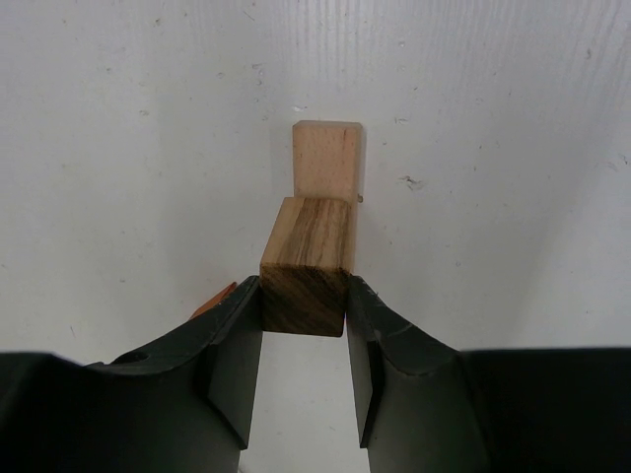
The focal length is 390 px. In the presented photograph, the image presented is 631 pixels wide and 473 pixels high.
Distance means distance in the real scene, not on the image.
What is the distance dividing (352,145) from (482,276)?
9.8 cm

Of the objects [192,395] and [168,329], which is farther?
[168,329]

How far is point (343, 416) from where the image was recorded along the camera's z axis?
272mm

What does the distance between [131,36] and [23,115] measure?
0.089 m

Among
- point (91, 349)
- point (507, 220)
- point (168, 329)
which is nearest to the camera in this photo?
point (507, 220)

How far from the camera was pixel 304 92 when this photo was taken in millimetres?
177

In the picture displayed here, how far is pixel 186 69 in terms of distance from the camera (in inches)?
7.26

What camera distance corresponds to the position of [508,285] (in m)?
0.199

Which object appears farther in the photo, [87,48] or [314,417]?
[314,417]

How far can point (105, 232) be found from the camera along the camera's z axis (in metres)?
0.243

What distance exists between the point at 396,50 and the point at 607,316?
16.8 centimetres

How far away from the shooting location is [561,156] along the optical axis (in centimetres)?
16.6

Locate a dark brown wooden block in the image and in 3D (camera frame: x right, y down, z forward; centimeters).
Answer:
(308, 258), at (-0.3, 0.6, 13.3)

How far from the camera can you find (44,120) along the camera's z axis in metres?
0.215

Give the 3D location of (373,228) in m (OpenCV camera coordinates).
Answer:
(0.029, -0.007, 0.201)

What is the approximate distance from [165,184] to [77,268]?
106 millimetres

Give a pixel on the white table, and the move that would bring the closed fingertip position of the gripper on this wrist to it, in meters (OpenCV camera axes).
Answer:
(118, 148), offset (-0.105, -0.068, 0.063)

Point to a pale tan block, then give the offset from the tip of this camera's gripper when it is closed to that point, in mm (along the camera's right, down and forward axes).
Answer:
(327,158), offset (10, -54, 25)

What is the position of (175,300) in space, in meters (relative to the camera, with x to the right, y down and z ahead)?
(-0.096, 0.039, 0.257)

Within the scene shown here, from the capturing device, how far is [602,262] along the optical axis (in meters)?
0.183
